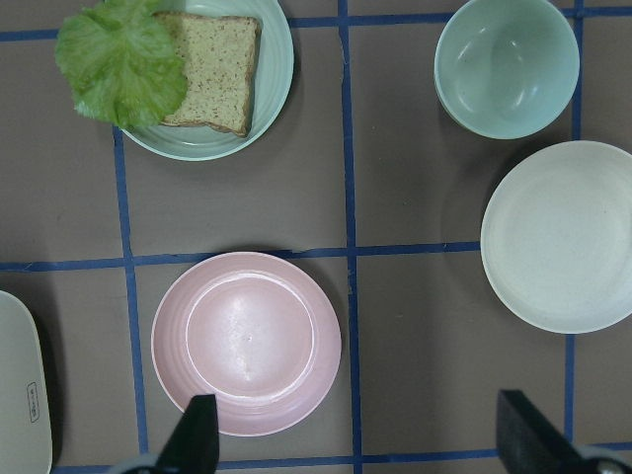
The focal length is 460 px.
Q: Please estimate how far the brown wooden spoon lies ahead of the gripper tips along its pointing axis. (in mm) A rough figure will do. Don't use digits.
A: Not visible
